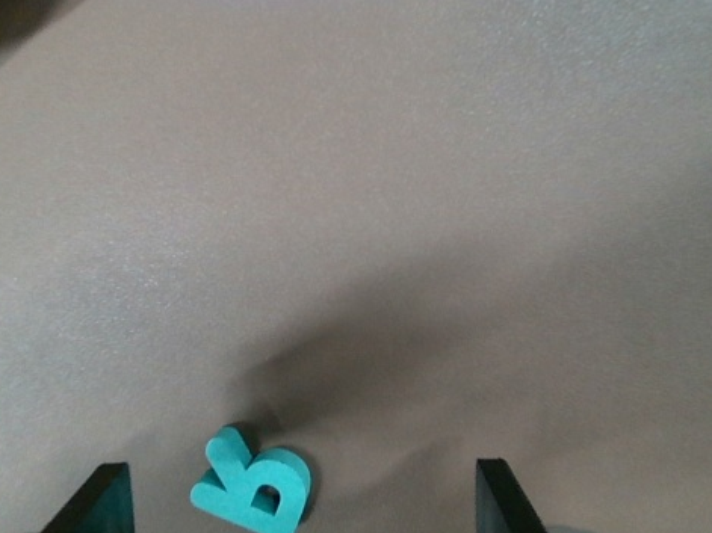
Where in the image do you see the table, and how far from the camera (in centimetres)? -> (x=492, y=163), 16.1 cm
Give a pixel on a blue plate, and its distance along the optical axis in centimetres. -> This photo doesn't show any blue plate.
